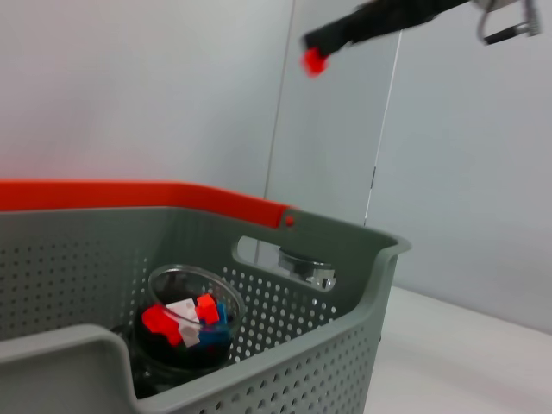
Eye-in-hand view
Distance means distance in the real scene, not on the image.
1. Straight-line distance, the point at (461, 154) to the point at (109, 116)? Tell me briefly.
64.0 cm or so.
2. How far does the camera sit from the point at (209, 48)? Tell me briefly.
Close to 54.3 cm.
3. Depth comparison between the point at (144, 106) and the point at (461, 154): which is farther? Tell me briefly.
It would be the point at (461, 154).
4. For my depth test, please say which of the point at (120, 343) and the point at (467, 272) is the farther object. Tell me briefly.
The point at (467, 272).
5. By what amount is the point at (210, 42) deeper than the point at (109, 116)? Tell me briefly.
Looks like 7.8 cm.
6. Tell me how far it is between the point at (467, 272) and the point at (120, 343). Tell me briefly.
About 83.8 cm apart.
